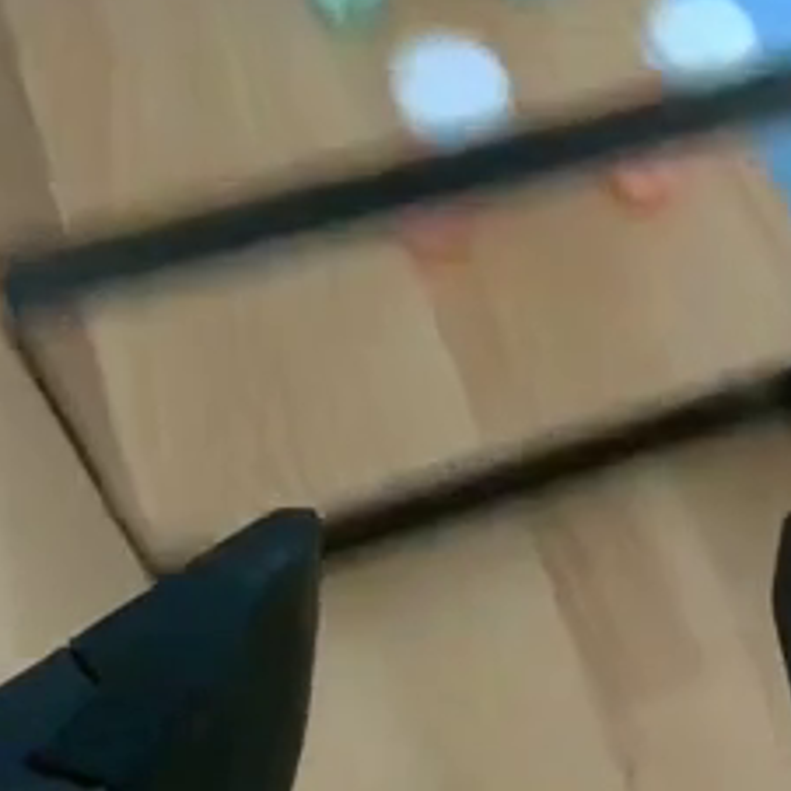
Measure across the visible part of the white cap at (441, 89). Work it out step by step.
True size ≈ 2.6 cm
Opposite edges: (393, 89), (509, 89)
Apparent size = 509 - 393 = 116 px
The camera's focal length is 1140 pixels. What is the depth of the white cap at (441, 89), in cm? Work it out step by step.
Distance = focal length * true size / apparent size = 1140 * 2.6 / 116 = 25.6 cm
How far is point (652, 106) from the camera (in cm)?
16.6
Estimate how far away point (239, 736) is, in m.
0.08
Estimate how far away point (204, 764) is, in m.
0.07
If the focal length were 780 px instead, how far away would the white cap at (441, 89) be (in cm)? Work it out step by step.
Distance = focal length * true size / apparent size = 780 * 2.6 / 116 = 17.5 cm
